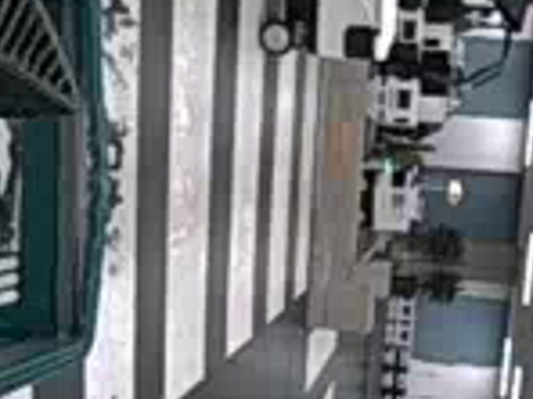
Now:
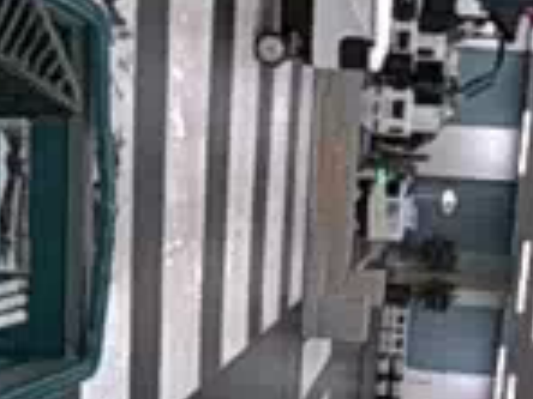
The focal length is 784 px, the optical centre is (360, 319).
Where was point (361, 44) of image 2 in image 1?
[367, 34]
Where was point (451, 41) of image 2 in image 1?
[458, 31]
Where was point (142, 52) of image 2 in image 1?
[146, 40]
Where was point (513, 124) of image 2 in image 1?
[519, 114]
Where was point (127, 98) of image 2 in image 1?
[131, 87]
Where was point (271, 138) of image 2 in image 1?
[277, 127]
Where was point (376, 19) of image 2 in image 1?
[382, 8]
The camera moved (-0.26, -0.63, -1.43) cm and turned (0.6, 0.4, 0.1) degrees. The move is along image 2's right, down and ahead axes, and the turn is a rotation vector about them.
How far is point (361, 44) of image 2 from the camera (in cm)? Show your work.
Same point in image 1: (367, 34)
Lens distortion: small
Without the rotation = (367, 34) rotated by (-0.6, -0.4, -0.1) degrees = (361, 43)
Shift in y = 43 - 44 = -1 px, too small to triangulate
Depth by eye ~ 422.1 cm
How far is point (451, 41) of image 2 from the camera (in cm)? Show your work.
Same point in image 1: (458, 31)
Lens distortion: small
Without the rotation = (458, 31) rotated by (-0.6, -0.4, -0.1) degrees = (452, 40)
Shift in x = 452 - 451 = 1 px, too small to triangulate
Depth by eye ~ 1016.1 cm
